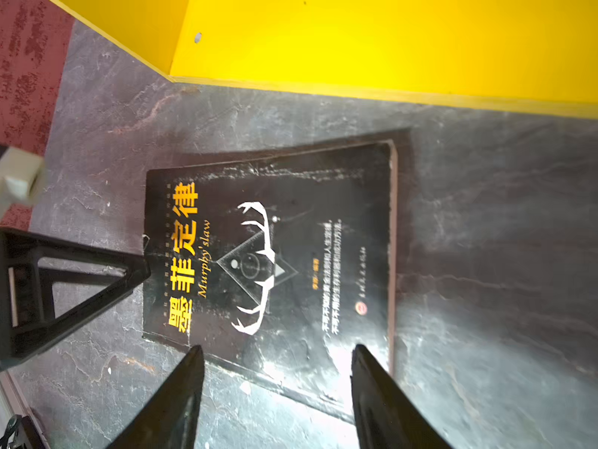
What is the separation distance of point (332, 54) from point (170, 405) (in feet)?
0.648

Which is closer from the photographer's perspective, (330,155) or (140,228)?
(330,155)

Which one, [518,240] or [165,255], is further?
[165,255]

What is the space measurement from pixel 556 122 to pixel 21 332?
0.924ft

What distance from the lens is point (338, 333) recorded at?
0.150m

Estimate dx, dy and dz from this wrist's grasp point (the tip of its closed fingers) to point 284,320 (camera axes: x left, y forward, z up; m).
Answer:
(0.001, 0.069, -0.009)

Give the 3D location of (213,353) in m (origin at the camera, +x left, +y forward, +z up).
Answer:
(0.066, 0.188, -0.092)

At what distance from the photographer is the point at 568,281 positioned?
0.125 m

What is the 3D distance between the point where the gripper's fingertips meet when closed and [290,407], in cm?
10.5

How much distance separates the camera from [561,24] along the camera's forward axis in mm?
127

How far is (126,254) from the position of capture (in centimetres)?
16.6

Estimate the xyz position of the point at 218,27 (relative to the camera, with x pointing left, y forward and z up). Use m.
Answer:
(0.075, 0.221, 0.168)

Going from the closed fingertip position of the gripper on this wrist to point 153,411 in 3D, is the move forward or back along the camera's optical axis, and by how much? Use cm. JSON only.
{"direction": "back", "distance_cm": 3.2}

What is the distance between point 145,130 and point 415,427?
331mm

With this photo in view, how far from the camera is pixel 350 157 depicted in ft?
0.504

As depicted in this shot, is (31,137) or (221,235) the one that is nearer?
(221,235)

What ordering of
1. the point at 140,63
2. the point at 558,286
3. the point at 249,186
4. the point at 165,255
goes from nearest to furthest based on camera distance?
the point at 558,286
the point at 249,186
the point at 165,255
the point at 140,63

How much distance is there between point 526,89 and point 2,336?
28.1 cm

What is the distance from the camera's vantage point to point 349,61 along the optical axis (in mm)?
169

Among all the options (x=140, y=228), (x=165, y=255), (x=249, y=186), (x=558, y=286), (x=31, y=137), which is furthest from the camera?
(x=31, y=137)

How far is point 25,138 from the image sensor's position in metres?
0.412

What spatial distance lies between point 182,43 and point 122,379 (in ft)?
1.112

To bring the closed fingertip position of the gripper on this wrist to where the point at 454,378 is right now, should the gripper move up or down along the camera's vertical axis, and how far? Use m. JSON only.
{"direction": "down", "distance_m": 0.025}

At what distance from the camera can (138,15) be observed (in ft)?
0.691

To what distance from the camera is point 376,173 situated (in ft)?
0.480

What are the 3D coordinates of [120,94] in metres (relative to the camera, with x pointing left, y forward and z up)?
(0.237, 0.308, 0.160)
